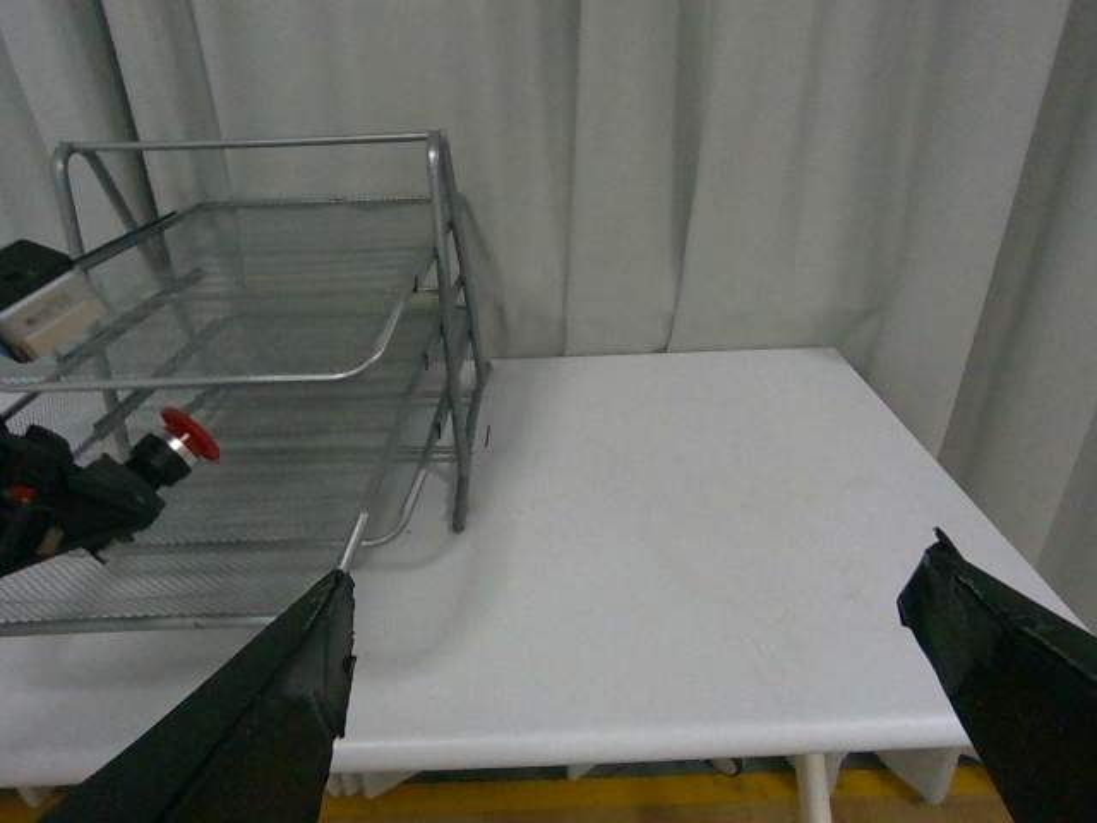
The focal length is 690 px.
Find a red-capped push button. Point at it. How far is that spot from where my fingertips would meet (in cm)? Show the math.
Where the fingertips would meet: pixel (602, 573), depth ≈ 10.0 cm
Red-capped push button: pixel (180, 424), depth ≈ 37.7 cm
Ahead = object depth - fingertip depth = 37.7 - 10.0 = 27.7 cm
Right of the fingertips ≈ -21.3 cm
Down from the fingertips ≈ -2.0 cm
Distance = sqrt(ahead^2 + right^2 + down^2) = sqrt(27.7^2 + (-21.3)^2 + (-2.0)^2) = 35.0 cm
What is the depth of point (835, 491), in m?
0.544
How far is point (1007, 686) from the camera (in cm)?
8.1
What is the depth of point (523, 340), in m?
0.745
